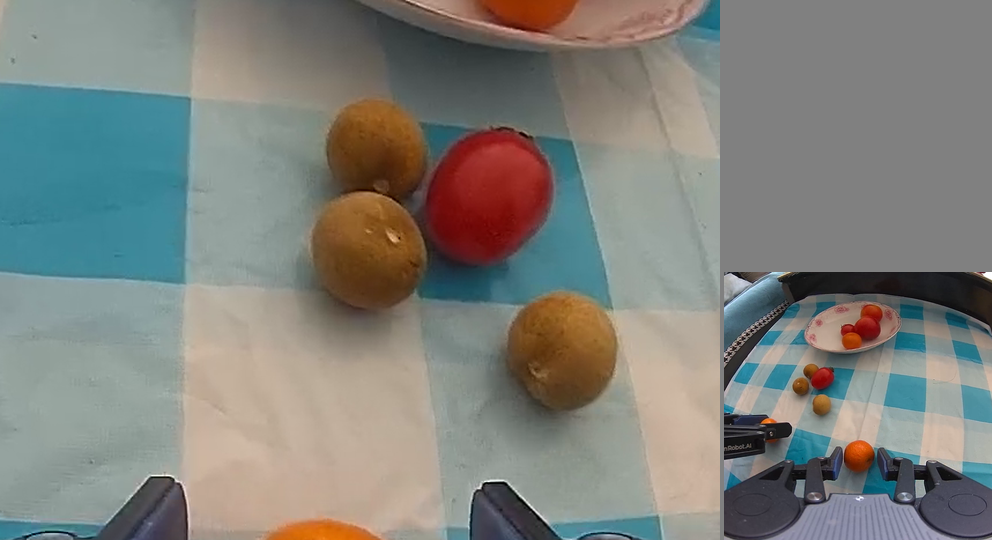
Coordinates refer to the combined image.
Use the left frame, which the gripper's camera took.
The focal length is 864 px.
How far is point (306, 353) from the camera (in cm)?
19.8
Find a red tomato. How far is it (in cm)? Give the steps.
Location: (488, 193)
Endpoints: (437, 161), (535, 234)
Span in pixels = √((535 − 437)² + (234 − 161)²) = 122 px
Real span ≈ 3.0 cm
Distance from the camera = focal length × real span ÷ span in pixels = 864 × 3.0 ÷ 122 = 21.2 cm
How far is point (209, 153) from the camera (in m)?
0.219
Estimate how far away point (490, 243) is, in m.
0.207
